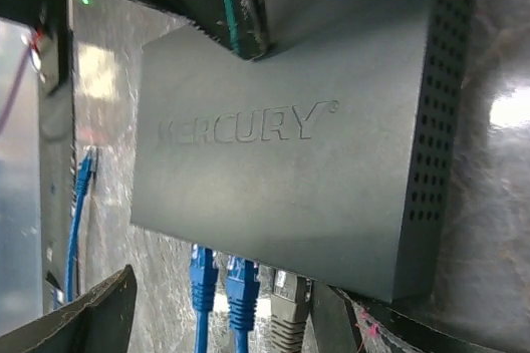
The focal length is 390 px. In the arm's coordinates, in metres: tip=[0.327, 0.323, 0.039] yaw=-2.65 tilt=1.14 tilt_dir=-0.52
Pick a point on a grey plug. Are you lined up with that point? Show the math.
Grey plug: pixel (288, 314)
Where the gripper would land if lowered vertically: (241, 279)
Offset right in the picture ≈ 0.020 m
Offset up in the picture ≈ -0.011 m
Picture right, in the arm's axes = (cos(yaw), sin(yaw)) = (cos(-2.65), sin(-2.65)) = (-0.882, -0.472)
Picture up, in the arm's axes = (-sin(yaw), cos(yaw)) = (0.472, -0.882)
Move = offset right × picture right + offset up × picture up = 0.020 × (-0.882, -0.472) + (-0.011) × (0.472, -0.882) = (-0.023, 0.000) m
Target = tip + move = (0.327, 0.323) + (-0.023, 0.000) = (0.304, 0.323) m
Length of the move = √((-0.023)² + 0.000²) = 0.023 m
Lined up (within 0.02 m)? 0.023 ≥ 0.02, so no
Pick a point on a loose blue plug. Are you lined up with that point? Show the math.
Loose blue plug: pixel (86, 170)
Where the gripper would land if lowered vertically: (241, 279)
Offset right in the picture ≈ -0.217 m
Offset up in the picture ≈ 0.074 m
Picture right, in the arm's axes = (cos(yaw), sin(yaw)) = (cos(-2.65), sin(-2.65)) = (-0.882, -0.472)
Picture up, in the arm's axes = (-sin(yaw), cos(yaw)) = (0.472, -0.882)
Move = offset right × picture right + offset up × picture up = -0.217 × (-0.882, -0.472) + 0.074 × (0.472, -0.882) = (0.226, 0.037) m
Target = tip + move = (0.327, 0.323) + (0.226, 0.037) = (0.553, 0.360) m
Length of the move = √(0.226² + 0.037²) = 0.229 m
Lined up (within 0.02 m)? 0.229 ≥ 0.02, so no
